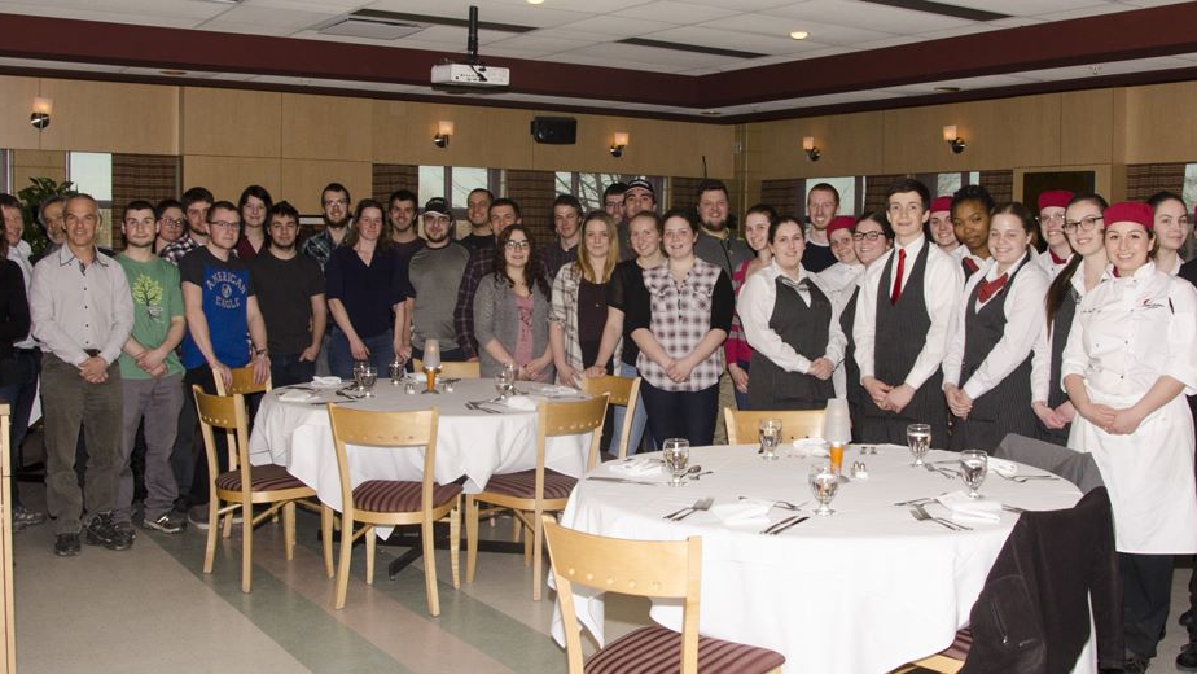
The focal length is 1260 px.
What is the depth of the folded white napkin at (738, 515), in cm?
317.6
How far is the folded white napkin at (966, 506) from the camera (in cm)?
322.7
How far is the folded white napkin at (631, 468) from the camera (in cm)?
374.4
